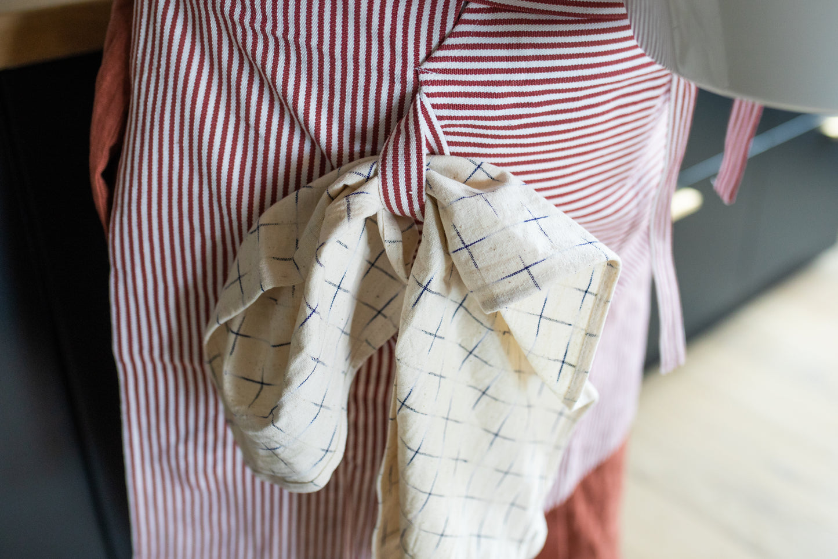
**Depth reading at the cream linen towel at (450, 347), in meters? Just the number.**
0.784

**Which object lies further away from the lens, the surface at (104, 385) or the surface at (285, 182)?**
surface at (104, 385)

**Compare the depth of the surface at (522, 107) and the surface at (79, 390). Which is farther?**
surface at (79, 390)

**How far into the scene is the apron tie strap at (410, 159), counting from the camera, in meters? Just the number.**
0.745

